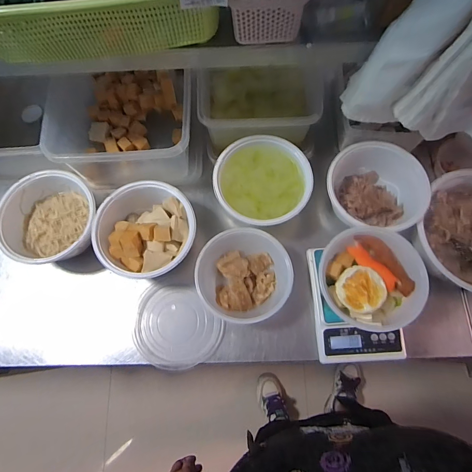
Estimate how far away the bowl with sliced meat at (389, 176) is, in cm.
61.1
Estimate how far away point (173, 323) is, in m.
0.59
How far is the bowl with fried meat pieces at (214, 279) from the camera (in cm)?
57.5
